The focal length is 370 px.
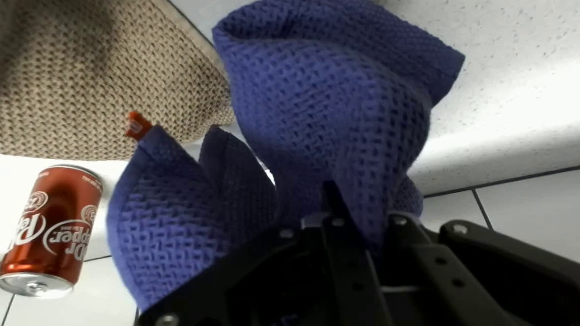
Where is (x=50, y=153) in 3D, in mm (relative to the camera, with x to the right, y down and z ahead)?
(-170, -7, 257)

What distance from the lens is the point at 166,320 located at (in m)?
0.084

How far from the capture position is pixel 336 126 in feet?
0.464

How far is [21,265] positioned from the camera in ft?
0.894

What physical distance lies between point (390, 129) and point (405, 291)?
2.23 inches

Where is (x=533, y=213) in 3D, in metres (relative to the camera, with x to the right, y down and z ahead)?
(0.251, 0.052, 0.387)

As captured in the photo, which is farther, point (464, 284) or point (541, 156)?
point (541, 156)

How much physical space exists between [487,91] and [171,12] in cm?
24.6

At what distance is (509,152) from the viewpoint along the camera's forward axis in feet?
1.204

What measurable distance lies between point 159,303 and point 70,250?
0.831 feet

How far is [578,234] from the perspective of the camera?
370mm

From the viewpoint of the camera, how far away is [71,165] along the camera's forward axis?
332mm

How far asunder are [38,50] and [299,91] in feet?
0.481

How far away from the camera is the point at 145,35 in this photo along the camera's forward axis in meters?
0.229

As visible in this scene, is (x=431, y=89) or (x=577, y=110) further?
(x=577, y=110)

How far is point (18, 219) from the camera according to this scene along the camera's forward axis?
40.1 centimetres

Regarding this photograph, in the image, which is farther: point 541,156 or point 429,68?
point 541,156
